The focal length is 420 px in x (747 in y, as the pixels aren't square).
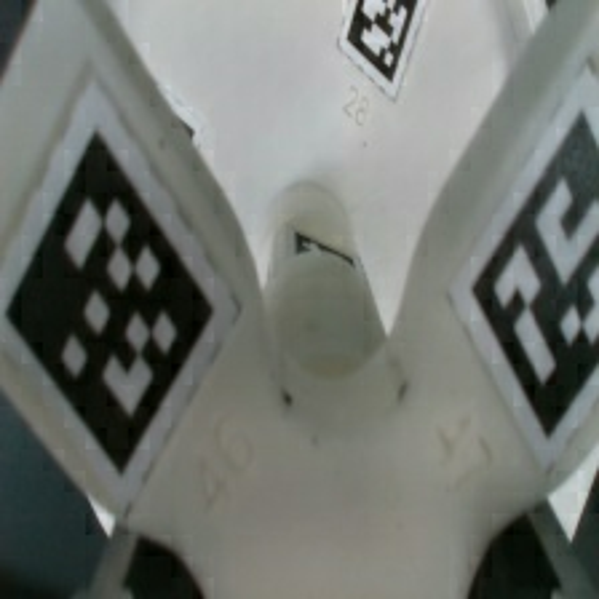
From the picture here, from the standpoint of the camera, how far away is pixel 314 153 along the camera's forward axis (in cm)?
16.4

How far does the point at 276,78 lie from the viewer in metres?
0.158

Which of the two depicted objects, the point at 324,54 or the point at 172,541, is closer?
the point at 172,541

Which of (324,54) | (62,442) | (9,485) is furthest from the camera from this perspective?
(9,485)

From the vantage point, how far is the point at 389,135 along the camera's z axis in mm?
164

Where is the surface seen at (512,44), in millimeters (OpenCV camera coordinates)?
(78, -53, 159)

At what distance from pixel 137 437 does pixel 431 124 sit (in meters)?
0.136

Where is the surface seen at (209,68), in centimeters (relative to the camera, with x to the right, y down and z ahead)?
(-3.5, -4.7, 15.6)

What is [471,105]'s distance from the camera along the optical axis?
163mm

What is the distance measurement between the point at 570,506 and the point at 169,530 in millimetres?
167

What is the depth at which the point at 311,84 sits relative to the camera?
0.159 m

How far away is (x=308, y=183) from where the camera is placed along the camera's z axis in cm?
16.6

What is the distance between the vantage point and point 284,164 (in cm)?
16.4

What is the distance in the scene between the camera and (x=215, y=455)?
0.063m

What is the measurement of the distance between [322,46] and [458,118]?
5.5 centimetres

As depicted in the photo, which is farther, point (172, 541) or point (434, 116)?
point (434, 116)

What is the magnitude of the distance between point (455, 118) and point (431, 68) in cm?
1.5

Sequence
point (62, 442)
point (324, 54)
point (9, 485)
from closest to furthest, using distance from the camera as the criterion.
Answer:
point (62, 442), point (324, 54), point (9, 485)

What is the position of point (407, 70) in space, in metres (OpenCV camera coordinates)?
(0.039, -0.048, 0.160)

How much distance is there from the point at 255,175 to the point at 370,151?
0.148 feet

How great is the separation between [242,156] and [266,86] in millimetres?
17

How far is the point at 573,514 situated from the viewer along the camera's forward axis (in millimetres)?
170

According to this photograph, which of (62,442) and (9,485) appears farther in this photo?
(9,485)
